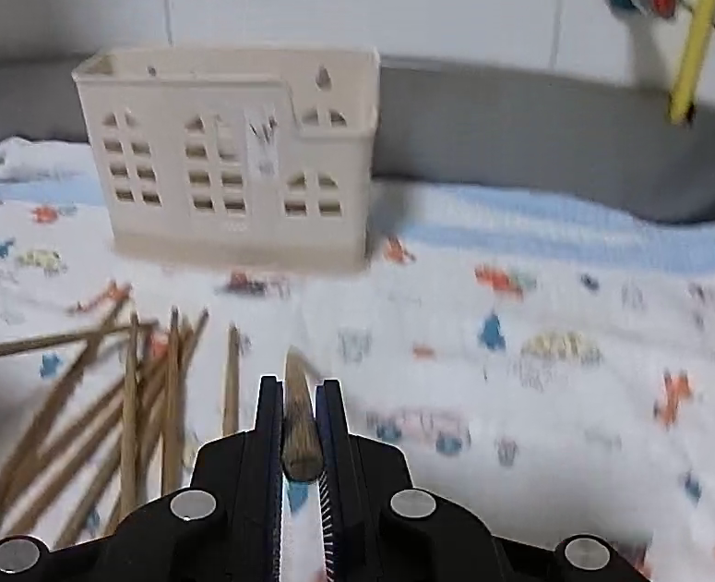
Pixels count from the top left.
Query: Guess how far the spot at column 315, row 6 is from the lens. Measure in centimetres.
Result: 41.8cm
Query: camera to the spot at column 391, row 150 distance pls
Measure in centimetres.
Result: 46.9cm
Query: Which of the spot at column 618, row 444 and the spot at column 363, row 303 is the camera farther from?
Result: the spot at column 363, row 303
Query: Give the depth of the spot at column 262, row 133 relative to the camera. Measure in centimetres.
Result: 32.3cm
